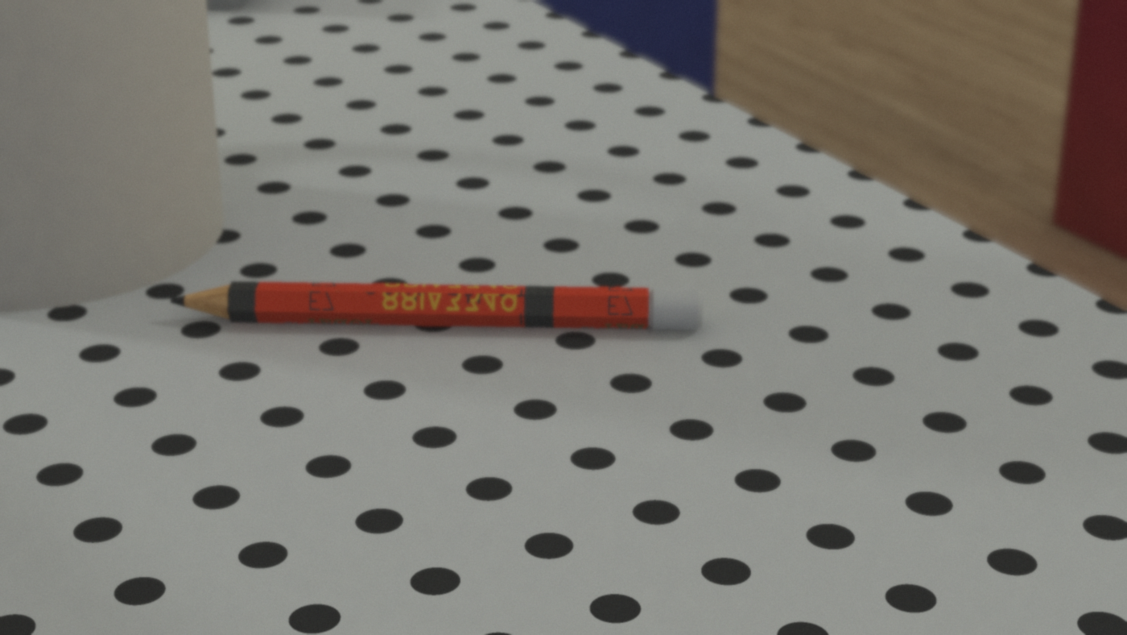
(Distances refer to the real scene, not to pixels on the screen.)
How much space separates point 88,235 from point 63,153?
0.063 ft

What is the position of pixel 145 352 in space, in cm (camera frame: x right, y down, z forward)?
(-8.4, 0.7, 39.7)

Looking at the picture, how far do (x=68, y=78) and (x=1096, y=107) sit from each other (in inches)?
80.30

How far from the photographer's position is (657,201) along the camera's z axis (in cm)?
46.8

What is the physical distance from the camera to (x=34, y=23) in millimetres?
389

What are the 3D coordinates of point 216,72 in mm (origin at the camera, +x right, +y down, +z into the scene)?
(-97, -68, 552)

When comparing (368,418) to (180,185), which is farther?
(180,185)

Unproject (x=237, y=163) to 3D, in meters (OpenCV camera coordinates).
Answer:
(-0.081, -0.038, 0.489)

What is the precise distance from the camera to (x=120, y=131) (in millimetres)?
408

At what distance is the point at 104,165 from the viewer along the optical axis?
1.339 feet

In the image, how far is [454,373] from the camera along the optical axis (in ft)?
1.275

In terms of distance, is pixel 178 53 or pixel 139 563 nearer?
pixel 139 563

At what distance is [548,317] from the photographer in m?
0.403

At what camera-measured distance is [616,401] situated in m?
0.378

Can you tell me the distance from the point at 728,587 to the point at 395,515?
0.197 feet

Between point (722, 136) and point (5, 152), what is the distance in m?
0.188

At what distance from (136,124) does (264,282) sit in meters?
0.042

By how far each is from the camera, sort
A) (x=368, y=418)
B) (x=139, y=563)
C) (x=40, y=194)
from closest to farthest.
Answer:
1. (x=139, y=563)
2. (x=368, y=418)
3. (x=40, y=194)

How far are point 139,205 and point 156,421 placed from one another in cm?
6.4

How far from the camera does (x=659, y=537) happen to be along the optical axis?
335mm

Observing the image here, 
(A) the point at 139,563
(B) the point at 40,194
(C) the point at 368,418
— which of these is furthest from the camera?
(B) the point at 40,194

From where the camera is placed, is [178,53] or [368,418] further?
[178,53]

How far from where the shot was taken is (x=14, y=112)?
0.396m
